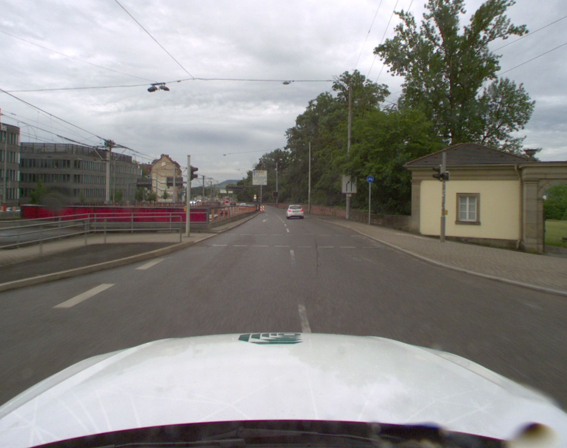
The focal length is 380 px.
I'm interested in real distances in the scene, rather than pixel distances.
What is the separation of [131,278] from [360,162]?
82.2 feet

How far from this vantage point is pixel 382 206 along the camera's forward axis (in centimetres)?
3027

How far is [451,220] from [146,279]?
19.9 m

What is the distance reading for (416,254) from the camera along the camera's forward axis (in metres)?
10.4

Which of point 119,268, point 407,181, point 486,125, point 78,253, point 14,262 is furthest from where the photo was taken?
point 486,125

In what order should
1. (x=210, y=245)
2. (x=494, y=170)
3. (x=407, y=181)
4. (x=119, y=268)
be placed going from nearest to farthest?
(x=119, y=268) < (x=210, y=245) < (x=494, y=170) < (x=407, y=181)

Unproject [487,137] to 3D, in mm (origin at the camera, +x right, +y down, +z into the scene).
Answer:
(19519, -8284, 37089)

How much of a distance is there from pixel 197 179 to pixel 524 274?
37.7 ft

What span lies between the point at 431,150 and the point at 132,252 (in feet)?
77.4

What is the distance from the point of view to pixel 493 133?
121 feet

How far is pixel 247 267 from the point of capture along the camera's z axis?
8211 millimetres

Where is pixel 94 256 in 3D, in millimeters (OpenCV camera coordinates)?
(-5015, 830, 9921)

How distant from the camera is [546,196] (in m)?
19.4

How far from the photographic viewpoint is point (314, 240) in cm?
1528

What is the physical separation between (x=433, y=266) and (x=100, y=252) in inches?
355

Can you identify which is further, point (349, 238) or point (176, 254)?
point (349, 238)

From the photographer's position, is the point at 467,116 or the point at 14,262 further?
the point at 467,116

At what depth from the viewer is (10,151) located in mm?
71722

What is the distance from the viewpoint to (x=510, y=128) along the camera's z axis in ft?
113

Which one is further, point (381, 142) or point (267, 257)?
point (381, 142)

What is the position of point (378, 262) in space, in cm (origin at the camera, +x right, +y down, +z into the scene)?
(220, 86, 915)

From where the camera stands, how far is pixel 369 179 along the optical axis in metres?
27.3

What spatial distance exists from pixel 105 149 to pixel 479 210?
111 feet
